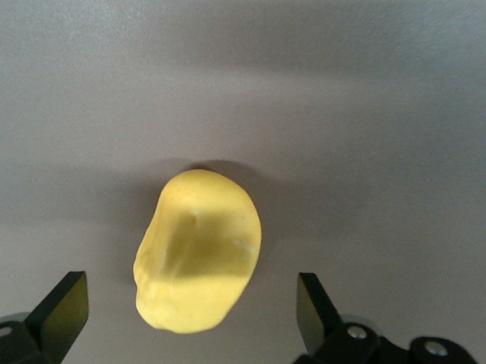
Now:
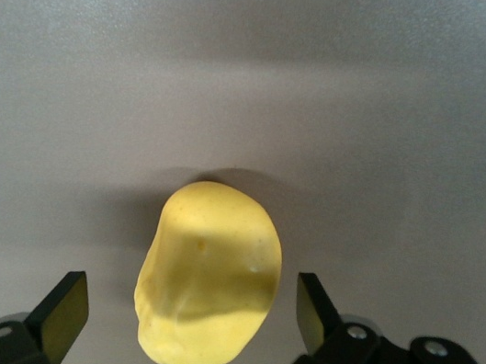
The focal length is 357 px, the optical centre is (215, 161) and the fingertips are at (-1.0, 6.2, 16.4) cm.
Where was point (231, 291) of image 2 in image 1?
[218, 260]
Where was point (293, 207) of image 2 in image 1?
[273, 193]
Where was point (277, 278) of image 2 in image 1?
[257, 250]
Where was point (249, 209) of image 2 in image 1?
[235, 192]
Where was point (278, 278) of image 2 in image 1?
[258, 250]
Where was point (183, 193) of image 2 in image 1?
[179, 178]
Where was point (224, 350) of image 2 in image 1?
[211, 312]
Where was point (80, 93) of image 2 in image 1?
[93, 91]
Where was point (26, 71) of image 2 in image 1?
[46, 70]
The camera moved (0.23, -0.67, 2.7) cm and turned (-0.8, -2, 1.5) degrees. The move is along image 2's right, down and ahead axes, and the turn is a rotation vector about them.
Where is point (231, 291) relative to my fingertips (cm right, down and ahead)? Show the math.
Same point in image 1: (218, 260)
Lens distortion: small
Corrected for the turn = (218, 260) rotated by (0.8, 2, -1.5) degrees = (233, 254)
Shift in y = 254 - 291 = -37 px
Pixels from centre = 254 - 161 = 93 px
Depth = (focal length · move down - pixels from centre · move ahead) / shift = (357 · (-0.67) - 93 · 2.7) / (-37) = (-239.19 - 251.1) / (-37) = -490.29 / (-37) = 13.3 cm
Right of the camera = (x - centre x) · depth / focal length = (231 - 215) · 13.3 / 357 = 0.6 cm
Down from the camera = (y - centre y) · depth / focal length = (291 - 161) · 13.3 / 357 = 4.8 cm
Offset = (right, down, depth) - fingertips = (0.6, 4.8, 13.3) - (-1.0, 6.2, 16.4) = (1.6, -1.4, -3.1) cm
Between the fingers? maybe
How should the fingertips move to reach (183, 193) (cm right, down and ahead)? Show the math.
Same point in image 1: (179, 178)
Lens distortion: small
Corrected for the turn = (179, 178) rotated by (0.8, 2, -1.5) degrees = (192, 174)
Shift in y = 174 - 193 = -19 px
Pixels from centre = 174 - 161 = 13 px
Depth = (focal length · move down - pixels from centre · move ahead) / shift = (357 · (-0.67) - 13 · 2.7) / (-19) = (-239.19 - 35.1) / (-19) = -274.29 / (-19) = 14.4 cm
Right of the camera = (x - centre x) · depth / focal length = (183 - 215) · 14.4 / 357 = -1.3 cm
Down from the camera = (y - centre y) · depth / focal length = (193 - 161) · 14.4 / 357 = 1.3 cm
Offset = (right, down, depth) - fingertips = (-1.3, 1.3, 14.4) - (-1.0, 6.2, 16.4) = (-0.3, -4.9, -2.0) cm
Between the fingers? no
